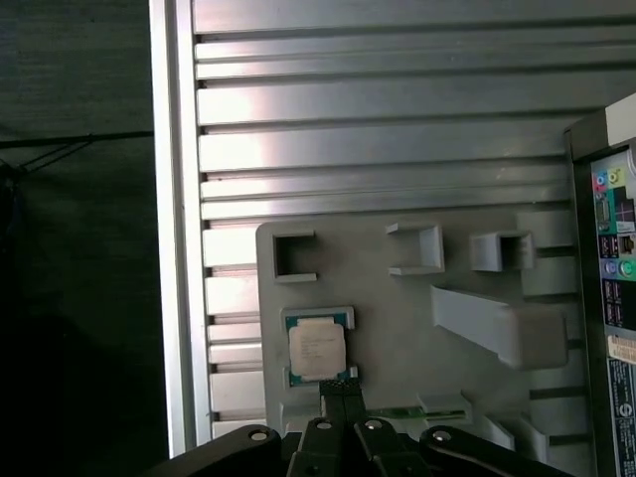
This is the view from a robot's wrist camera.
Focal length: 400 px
(1) Distance of the point at <238, 451> from the lens, in cm?
Solution: Approximately 9.7 centimetres
(2) Distance of the point at <134, 424> from the lens, in cm?
Solution: Approximately 116.5 centimetres
(3) Distance of the point at <293, 238> from the lens, in cm?
Solution: Approximately 32.4 centimetres
(4) Distance of the point at <148, 449> from the lens, in cm?
Solution: Approximately 116.8 centimetres
(5) Distance of the point at <129, 181> from the lens, in cm?
Solution: Approximately 118.5 centimetres
(6) Distance of the point at <439, 305> from the lens, in cm?
Solution: Approximately 31.2 centimetres
